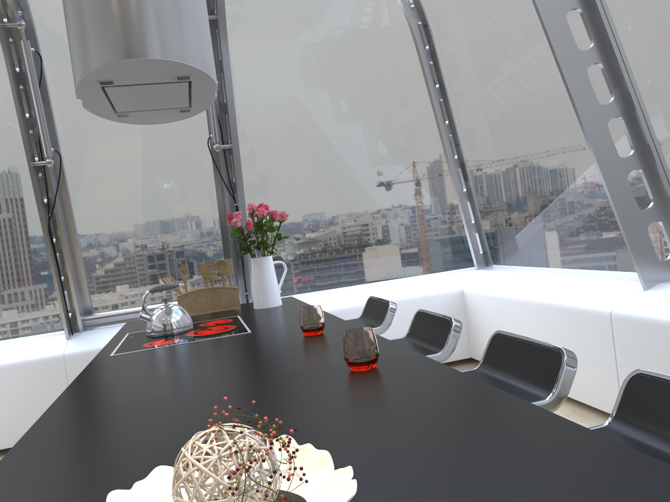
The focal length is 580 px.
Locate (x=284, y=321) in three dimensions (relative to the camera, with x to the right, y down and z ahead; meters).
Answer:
(-0.23, 0.32, 2.63)

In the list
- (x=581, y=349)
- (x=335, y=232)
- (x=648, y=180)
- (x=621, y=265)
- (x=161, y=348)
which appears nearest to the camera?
(x=161, y=348)

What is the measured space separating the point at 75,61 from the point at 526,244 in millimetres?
3508

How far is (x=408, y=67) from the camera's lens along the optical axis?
15.3 ft

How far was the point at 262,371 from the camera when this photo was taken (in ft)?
5.45

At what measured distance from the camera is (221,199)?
4.55 metres

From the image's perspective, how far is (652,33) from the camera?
2.73m

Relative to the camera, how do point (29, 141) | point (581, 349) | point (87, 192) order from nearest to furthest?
point (581, 349)
point (29, 141)
point (87, 192)

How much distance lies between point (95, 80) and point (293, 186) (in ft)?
8.17

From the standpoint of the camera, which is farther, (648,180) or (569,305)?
(569,305)

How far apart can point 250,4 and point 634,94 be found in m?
2.64

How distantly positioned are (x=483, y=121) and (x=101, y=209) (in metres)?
2.96

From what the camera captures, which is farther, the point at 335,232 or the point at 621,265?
the point at 335,232

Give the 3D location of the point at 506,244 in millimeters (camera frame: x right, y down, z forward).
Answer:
(1447, -58, 4908)

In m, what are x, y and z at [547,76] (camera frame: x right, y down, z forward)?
(1.30, -1.06, 3.54)

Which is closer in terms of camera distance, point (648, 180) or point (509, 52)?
point (648, 180)

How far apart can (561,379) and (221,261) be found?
7.66 ft

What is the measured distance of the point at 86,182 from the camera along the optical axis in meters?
4.27

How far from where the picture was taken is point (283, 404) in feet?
4.28

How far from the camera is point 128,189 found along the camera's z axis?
4.36m

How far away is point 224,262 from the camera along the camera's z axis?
3.42m

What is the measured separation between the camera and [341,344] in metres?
1.91

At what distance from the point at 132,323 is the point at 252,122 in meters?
1.88
